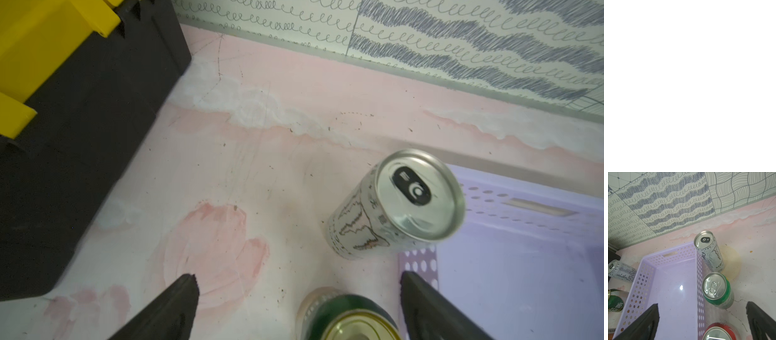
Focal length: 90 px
Does the end effector need a leftward or rightward shift to align with the bright green can seen at <717, 289>?
Answer:
Right
If I want the fingers aimed exactly at the red can seen at <720, 331>, how do I shift them without going forward in mm? Roughly is fine.
Answer:
30 mm to the right; 93 mm down
please estimate depth for the red can seen at <720, 331>
Measure in mm. Roughly is fine.
Answer:
Approx. 159 mm
